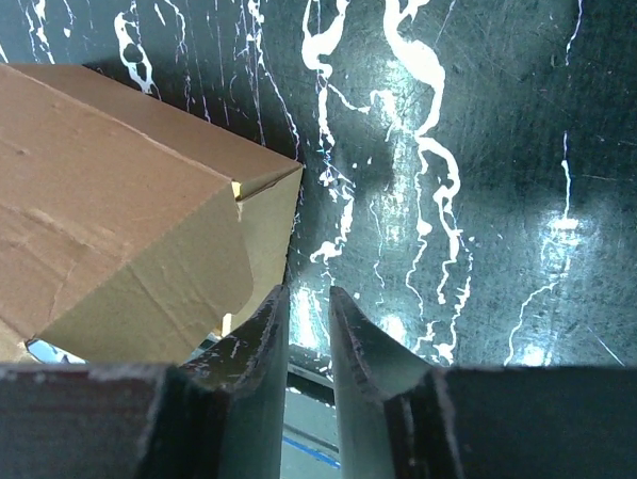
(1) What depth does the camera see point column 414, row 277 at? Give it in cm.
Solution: Approximately 20.7cm.
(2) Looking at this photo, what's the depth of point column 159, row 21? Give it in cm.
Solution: Approximately 22.2cm.
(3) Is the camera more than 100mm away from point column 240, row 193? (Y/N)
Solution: Y.
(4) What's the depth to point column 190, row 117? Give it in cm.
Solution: Approximately 23.0cm.
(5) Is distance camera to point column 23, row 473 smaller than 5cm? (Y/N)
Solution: Y.
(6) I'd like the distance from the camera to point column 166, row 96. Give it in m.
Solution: Approximately 0.243m.
